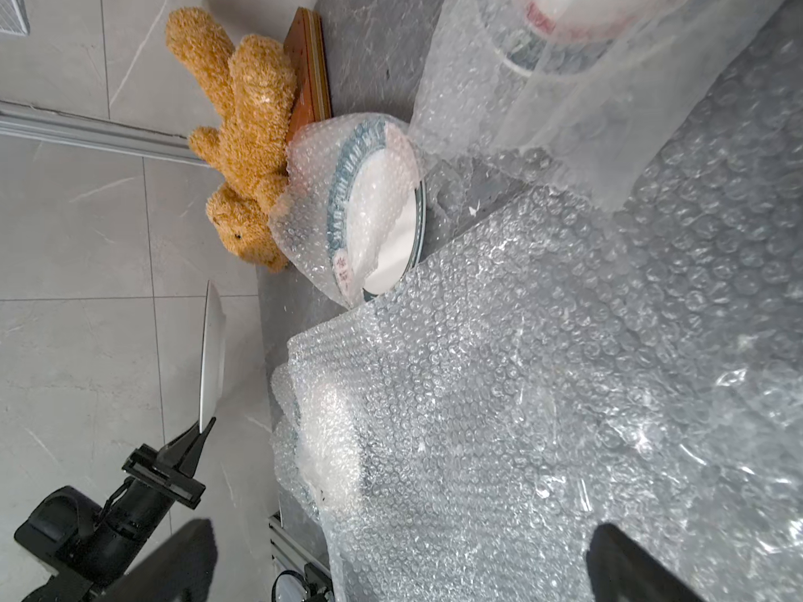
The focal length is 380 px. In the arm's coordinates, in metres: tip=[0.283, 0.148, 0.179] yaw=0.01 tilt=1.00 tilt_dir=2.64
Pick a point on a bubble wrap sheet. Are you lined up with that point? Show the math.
Bubble wrap sheet: pixel (689, 367)
Where the gripper would land if it went straight down: (677, 423)
Gap right in the image ~ 0.004 m
Gap up in the image ~ 0.028 m
Image right, in the arm's axes = (cos(yaw), sin(yaw)) = (cos(0.01), sin(0.01)) = (1.000, 0.010)
Image up, in the arm's axes = (-sin(yaw), cos(yaw)) = (-0.010, 1.000)
Move = gap right * image right + gap up * image up = 0.004 * (1.000, 0.010) + 0.028 * (-0.010, 1.000) = (0.004, 0.028) m
Goal = tip + move = (0.283, 0.148) + (0.004, 0.028) = (0.287, 0.176) m
Length of the move = sqrt(0.004**2 + 0.028**2) = 0.028 m
Lined up (within 0.02 m)? 0.028 >= 0.02, so no
